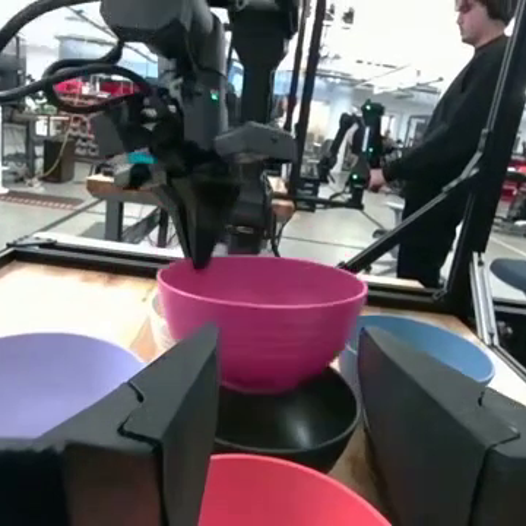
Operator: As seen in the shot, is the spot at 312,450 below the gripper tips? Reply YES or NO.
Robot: YES
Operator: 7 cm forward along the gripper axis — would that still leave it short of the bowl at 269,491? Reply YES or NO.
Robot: YES
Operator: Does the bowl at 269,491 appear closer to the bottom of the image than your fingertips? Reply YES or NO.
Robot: YES
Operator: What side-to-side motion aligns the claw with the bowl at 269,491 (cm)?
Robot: 0.2 cm left
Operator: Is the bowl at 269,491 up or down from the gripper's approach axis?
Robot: down
